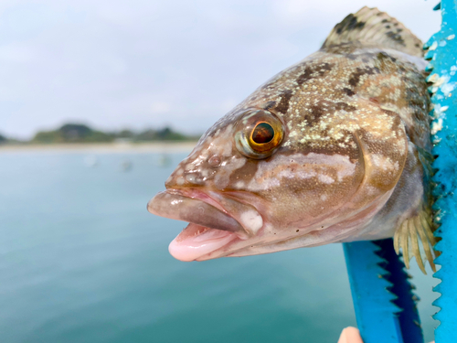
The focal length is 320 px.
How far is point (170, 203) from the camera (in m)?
0.09
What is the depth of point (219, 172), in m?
0.09
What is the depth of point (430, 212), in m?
0.10
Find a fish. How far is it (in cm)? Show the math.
Location: (317, 155)
Endpoints: (169, 246), (427, 84)
Span in pixels = √((427 − 169)² + (246 − 84)²) = 305 px
True span ≈ 8.8 cm
Depth = focal length × true span / span in pixels = 320 × 8.8 / 305 = 9.2 cm
